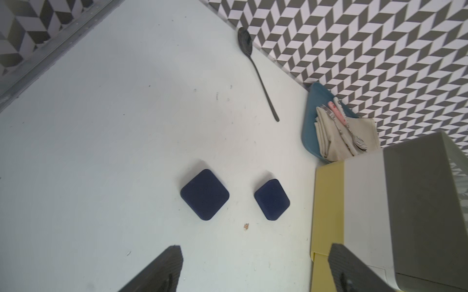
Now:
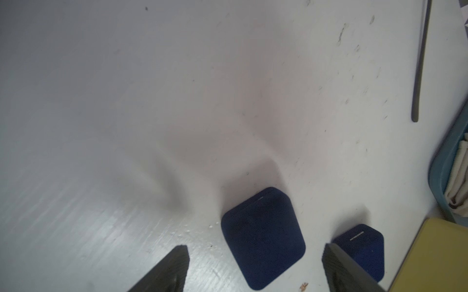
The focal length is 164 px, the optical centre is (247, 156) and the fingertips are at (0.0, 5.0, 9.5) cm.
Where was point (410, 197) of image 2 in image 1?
[297, 159]
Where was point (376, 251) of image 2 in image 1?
[276, 188]
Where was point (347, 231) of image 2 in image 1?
[261, 186]
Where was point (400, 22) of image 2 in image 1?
[246, 83]
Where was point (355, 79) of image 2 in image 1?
[233, 112]
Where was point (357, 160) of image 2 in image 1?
[251, 148]
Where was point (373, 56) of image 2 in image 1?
[238, 100]
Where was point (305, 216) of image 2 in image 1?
[231, 183]
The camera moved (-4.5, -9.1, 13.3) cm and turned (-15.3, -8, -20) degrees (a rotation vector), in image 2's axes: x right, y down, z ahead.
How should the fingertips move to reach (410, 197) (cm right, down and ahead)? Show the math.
Same point in image 1: (297, 159)
Lens distortion: small
Without the rotation = (297, 159) rotated by (15.3, 8, 20) degrees = (328, 137)
Parallax in x = 328 - 410 = -82 px
Pixels from centre = 328 - 247 = 81 px
Depth = (focal length · move right - pixels from centre · move ahead) / parallax = (164 · (-4.5) - 81 · 13.3) / (-82) = (-738 - 1077.3) / (-82) = -1815.3 / (-82) = 22.1 cm
Right of the camera ≈ 21.8 cm
Down from the camera ≈ 5.1 cm
Offset = (right, down, depth) - fingertips = (21.8, 5.1, 22.1) - (0.0, 5.0, 9.5) = (21.8, 0.1, 12.6) cm
Would closing now pinch that exact spot? no
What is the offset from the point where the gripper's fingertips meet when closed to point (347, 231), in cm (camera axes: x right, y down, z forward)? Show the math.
Same point in image 1: (261, 186)
Lens distortion: small
Without the rotation = (261, 186) rotated by (15.3, 8, 20) degrees = (280, 150)
Parallax in y = 150 - 231 = -81 px
Pixels from centre = 150 - 156 = -6 px
Depth = (focal length · move down - pixels from centre · move ahead) / parallax = (164 · (-9.1) - (-6) · 13.3) / (-81) = (-1492.4 - (-79.8)) / (-81) = -1412.6 / (-81) = 17.4 cm
Right of the camera ≈ 10.4 cm
Down from the camera ≈ 7.4 cm
Offset = (right, down, depth) - fingertips = (10.4, 7.4, 17.4) - (0.0, 5.0, 9.5) = (10.4, 2.4, 7.9) cm
Would closing now pinch that exact spot? no
